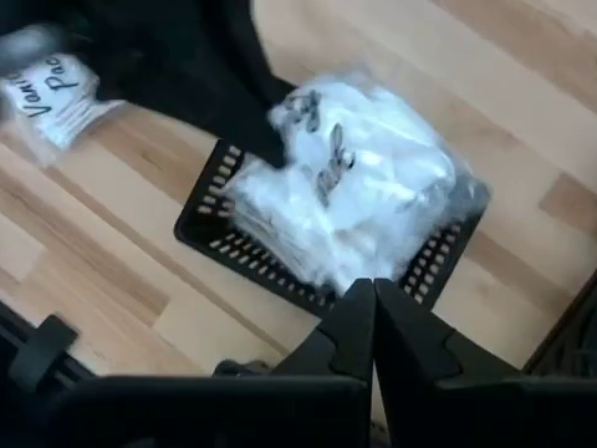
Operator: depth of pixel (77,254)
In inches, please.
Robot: Estimated at 12.5 in.
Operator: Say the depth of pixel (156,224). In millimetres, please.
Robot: I'd estimate 309 mm.
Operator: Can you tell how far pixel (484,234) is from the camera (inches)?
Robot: Looks like 10.6 in.
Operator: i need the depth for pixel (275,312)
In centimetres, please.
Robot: Looks like 29.3 cm.
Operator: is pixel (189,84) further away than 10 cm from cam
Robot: Yes.
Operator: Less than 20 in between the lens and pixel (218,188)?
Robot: Yes.
